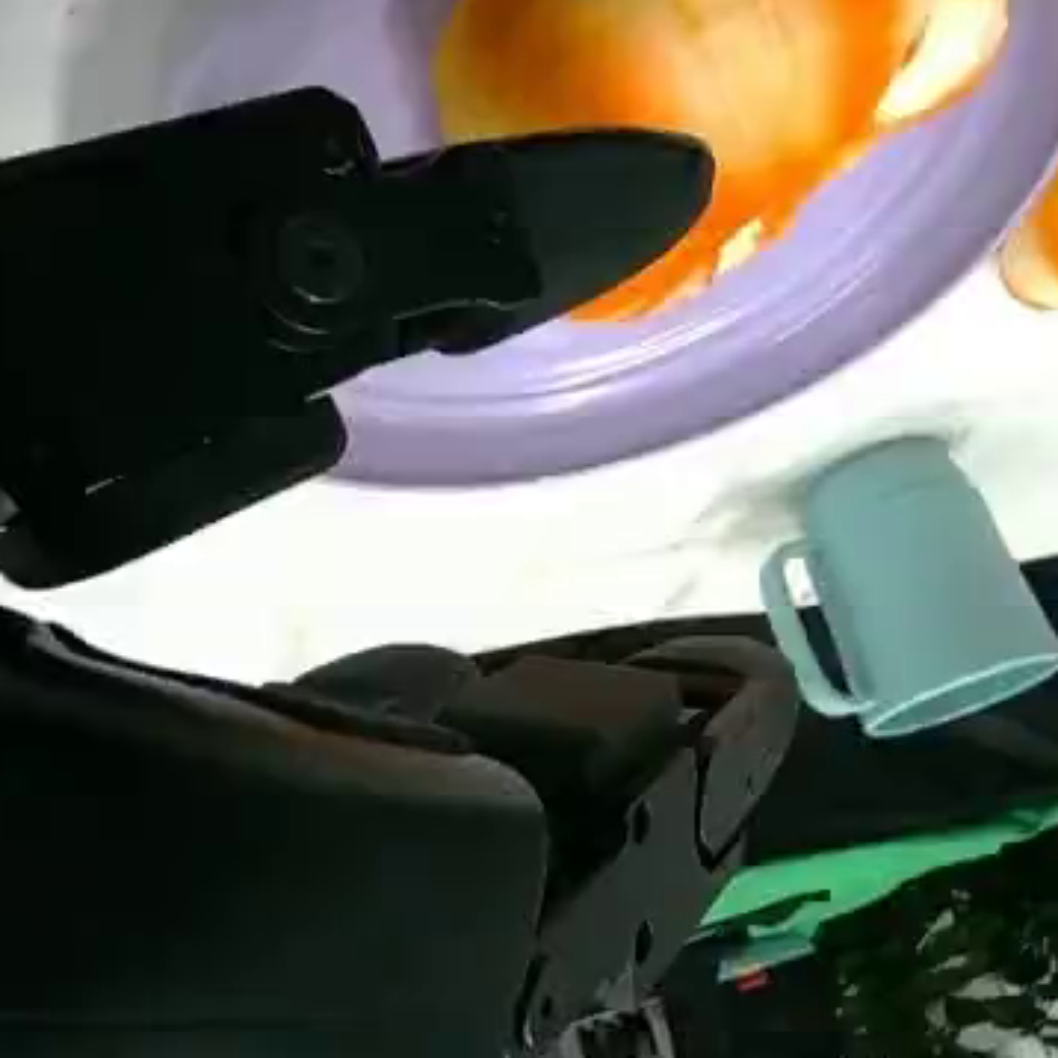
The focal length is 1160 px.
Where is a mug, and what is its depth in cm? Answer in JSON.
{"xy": [935, 616], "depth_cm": 41.5}
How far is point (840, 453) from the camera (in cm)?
43.7
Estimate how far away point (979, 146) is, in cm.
25.9
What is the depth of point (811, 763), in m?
0.928
